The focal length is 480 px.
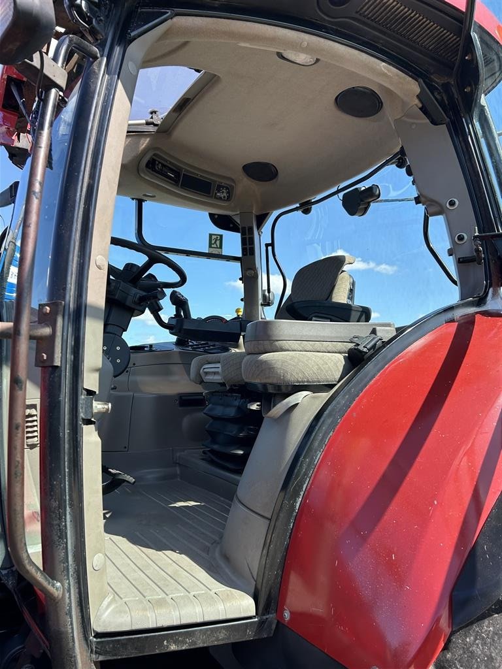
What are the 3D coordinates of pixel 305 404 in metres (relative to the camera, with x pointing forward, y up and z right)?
(1.28, -0.18, 0.14)

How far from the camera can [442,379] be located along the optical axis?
43.7 inches

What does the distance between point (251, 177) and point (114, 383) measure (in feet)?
4.89

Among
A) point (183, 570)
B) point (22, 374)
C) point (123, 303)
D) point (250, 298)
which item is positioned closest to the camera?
point (22, 374)

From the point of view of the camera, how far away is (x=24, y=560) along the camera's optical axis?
88 centimetres

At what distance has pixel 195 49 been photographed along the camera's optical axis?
5.57 ft

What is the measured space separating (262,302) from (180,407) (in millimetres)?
979

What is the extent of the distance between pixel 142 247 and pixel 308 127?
3.45ft

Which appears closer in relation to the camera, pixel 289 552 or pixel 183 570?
pixel 289 552

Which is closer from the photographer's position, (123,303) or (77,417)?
(77,417)

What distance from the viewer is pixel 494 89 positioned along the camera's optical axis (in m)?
1.47

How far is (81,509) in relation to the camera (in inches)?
40.4

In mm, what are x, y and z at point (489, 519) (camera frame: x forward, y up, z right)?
(987, -379, 488)

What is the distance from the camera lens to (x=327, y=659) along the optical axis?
3.21ft

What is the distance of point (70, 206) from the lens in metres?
1.08

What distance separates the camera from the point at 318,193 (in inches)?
117

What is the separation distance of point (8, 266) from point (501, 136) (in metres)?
1.51

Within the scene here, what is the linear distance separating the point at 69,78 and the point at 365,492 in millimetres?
1279

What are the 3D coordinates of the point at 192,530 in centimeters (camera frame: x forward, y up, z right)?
(165, -67, -20)

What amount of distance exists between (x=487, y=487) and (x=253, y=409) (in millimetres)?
1107

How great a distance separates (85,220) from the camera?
1.09 metres

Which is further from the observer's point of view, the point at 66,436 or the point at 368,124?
the point at 368,124

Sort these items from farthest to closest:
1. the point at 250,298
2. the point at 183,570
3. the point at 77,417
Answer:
the point at 250,298
the point at 183,570
the point at 77,417
